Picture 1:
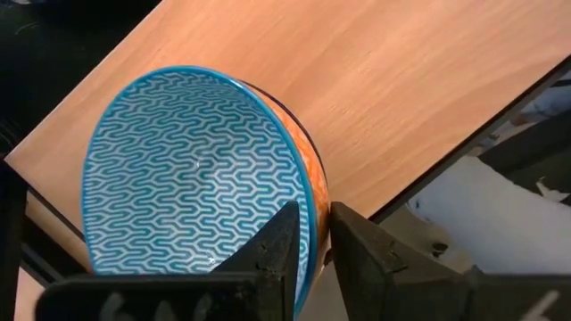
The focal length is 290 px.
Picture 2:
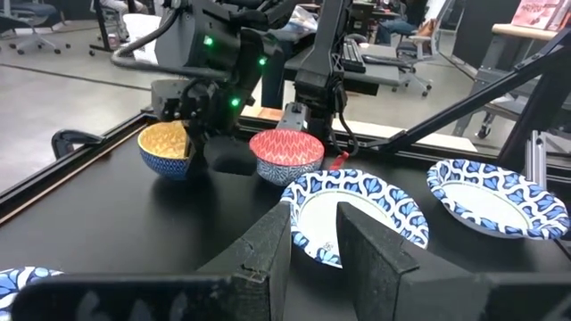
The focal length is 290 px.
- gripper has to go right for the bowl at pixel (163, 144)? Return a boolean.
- false
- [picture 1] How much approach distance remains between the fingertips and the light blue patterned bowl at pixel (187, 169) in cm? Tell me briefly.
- 4 cm along the approach axis.
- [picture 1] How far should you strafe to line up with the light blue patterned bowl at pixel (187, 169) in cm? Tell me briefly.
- About 6 cm left, I think.
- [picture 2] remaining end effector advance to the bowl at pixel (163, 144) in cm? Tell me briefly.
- Roughly 36 cm ahead of the tips.
